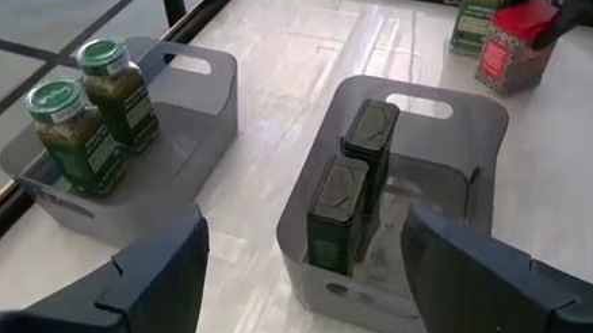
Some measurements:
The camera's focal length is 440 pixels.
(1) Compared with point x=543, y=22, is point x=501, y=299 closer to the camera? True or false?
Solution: true
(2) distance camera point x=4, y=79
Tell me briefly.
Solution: I'd estimate 1.924 m.
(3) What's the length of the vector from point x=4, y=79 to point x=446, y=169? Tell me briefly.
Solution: Just about 2.164 m.
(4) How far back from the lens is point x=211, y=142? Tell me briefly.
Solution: It's roughly 0.396 m from the lens.
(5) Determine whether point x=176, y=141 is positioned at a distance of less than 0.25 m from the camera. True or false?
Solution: false
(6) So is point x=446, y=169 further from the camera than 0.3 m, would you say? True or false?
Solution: true
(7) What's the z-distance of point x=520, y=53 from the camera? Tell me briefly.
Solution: About 0.464 m from the camera.
